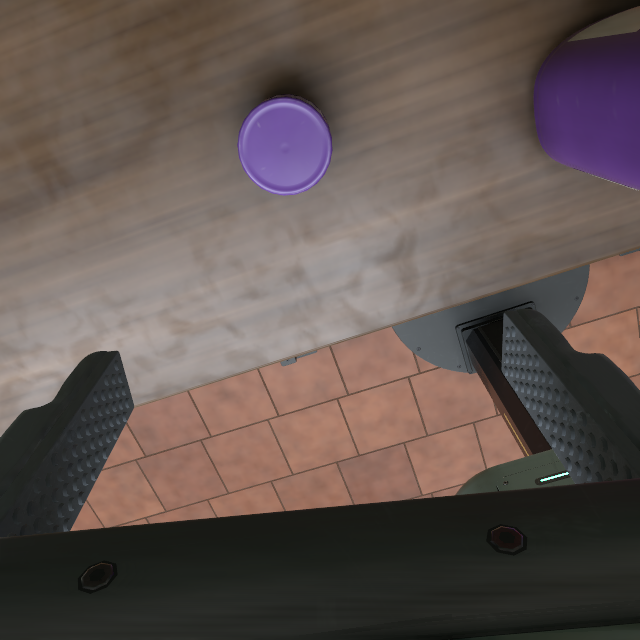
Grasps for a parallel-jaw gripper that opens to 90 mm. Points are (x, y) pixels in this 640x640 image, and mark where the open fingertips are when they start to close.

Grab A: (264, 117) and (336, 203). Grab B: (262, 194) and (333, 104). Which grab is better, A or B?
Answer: B

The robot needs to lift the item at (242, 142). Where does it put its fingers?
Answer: [[229, 117], [343, 165]]

